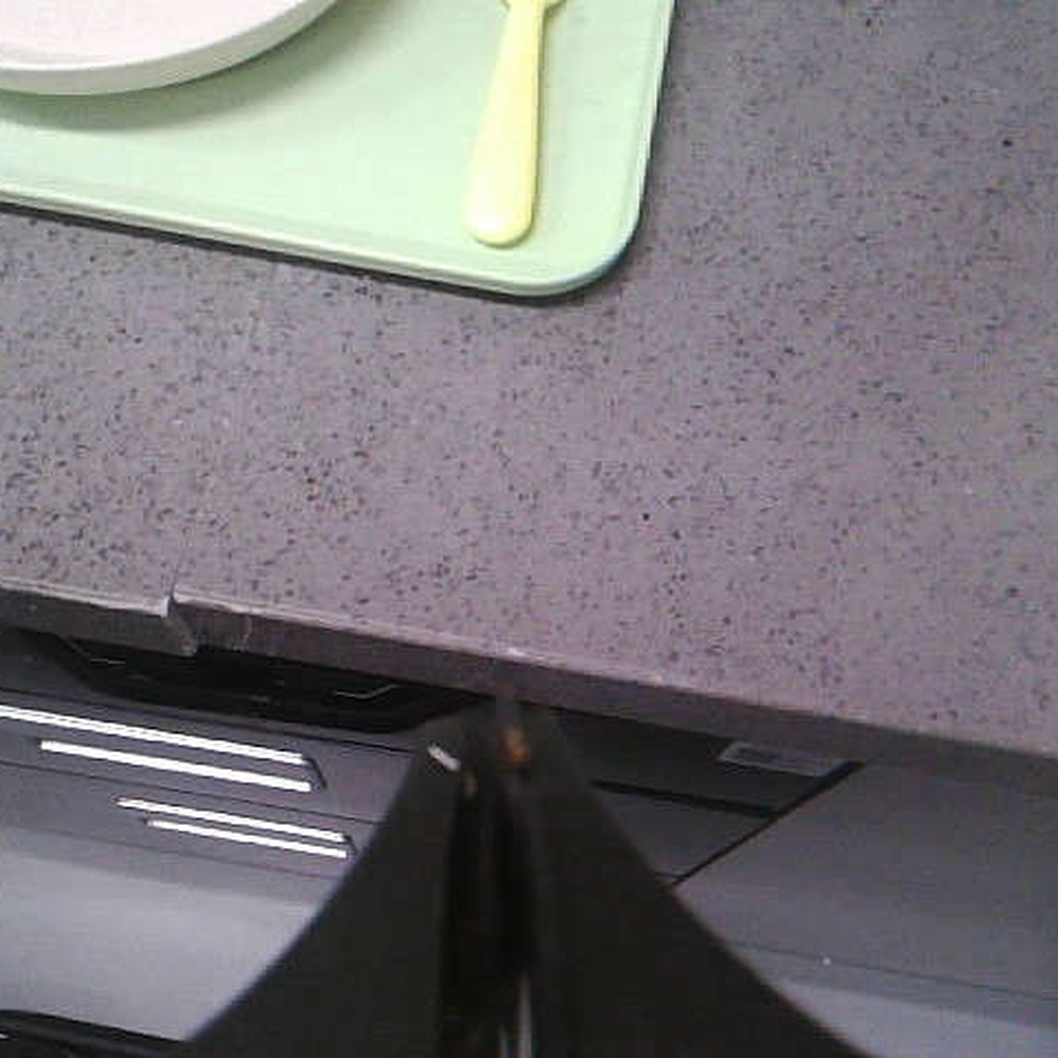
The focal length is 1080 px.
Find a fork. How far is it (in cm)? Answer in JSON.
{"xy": [512, 133], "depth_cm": 37.0}
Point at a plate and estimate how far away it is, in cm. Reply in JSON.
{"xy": [58, 45], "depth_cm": 38.3}
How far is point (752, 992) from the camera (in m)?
0.066
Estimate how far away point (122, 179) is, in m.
0.360
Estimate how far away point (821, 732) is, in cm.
30.1
